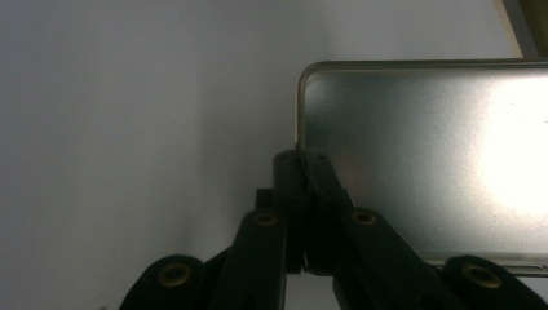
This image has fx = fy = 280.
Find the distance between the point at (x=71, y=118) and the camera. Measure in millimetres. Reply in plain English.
Measured from the camera, the point at (x=71, y=118) is 131 mm away.
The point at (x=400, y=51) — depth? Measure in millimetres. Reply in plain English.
The distance between the lens and the point at (x=400, y=51) is 257 mm.
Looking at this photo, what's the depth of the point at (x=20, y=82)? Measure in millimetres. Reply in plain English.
The scene depth at the point at (x=20, y=82) is 127 mm.
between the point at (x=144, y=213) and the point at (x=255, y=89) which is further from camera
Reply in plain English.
From the camera's viewpoint, the farther of the point at (x=144, y=213) and the point at (x=255, y=89) is the point at (x=255, y=89).
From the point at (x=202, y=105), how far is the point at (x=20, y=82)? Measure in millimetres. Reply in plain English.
The vector from the point at (x=202, y=105) to the point at (x=20, y=82) has a length of 82 mm.
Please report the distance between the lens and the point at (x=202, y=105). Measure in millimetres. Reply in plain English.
Measured from the camera, the point at (x=202, y=105) is 161 mm away.
